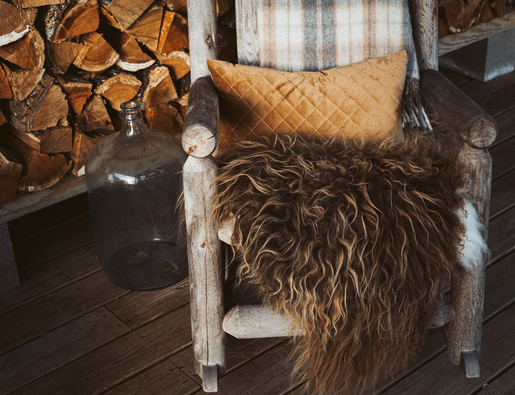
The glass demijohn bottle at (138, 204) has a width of 0.24 meters.
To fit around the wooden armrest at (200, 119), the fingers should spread 0.07 meters.
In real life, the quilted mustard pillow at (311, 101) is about 0.45 meters long.
